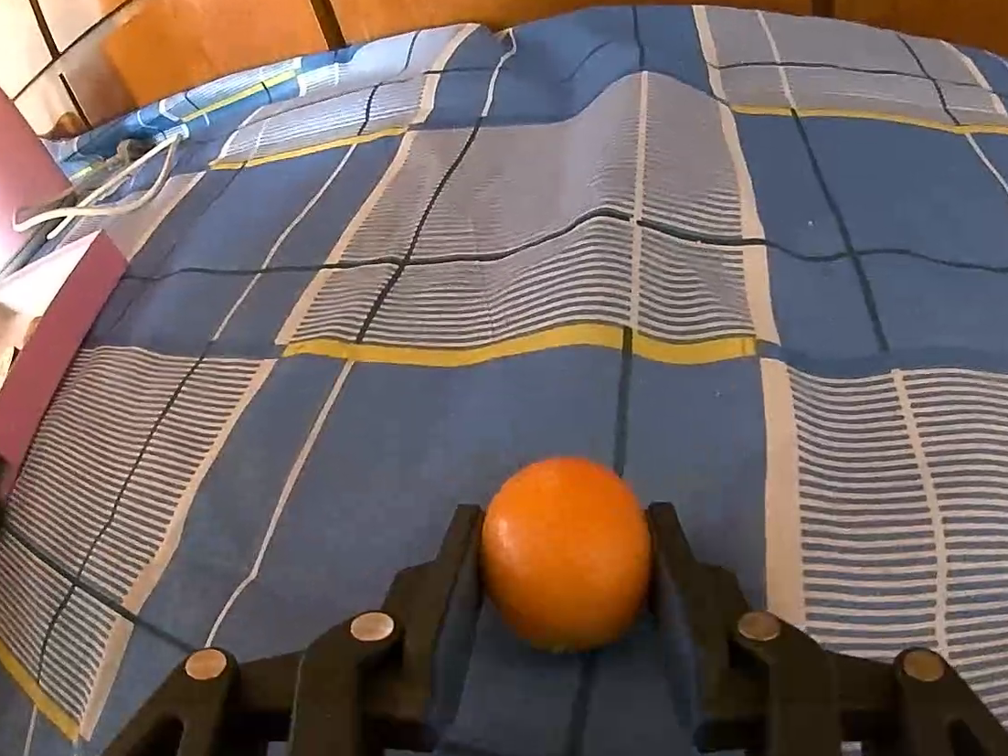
1. Could a parallel gripper set to 5.7 cm close around the small orange? Format: JSON
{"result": true}
2. What is the depth value of the small orange? I need it in centimetres. Format: JSON
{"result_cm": 9.6}
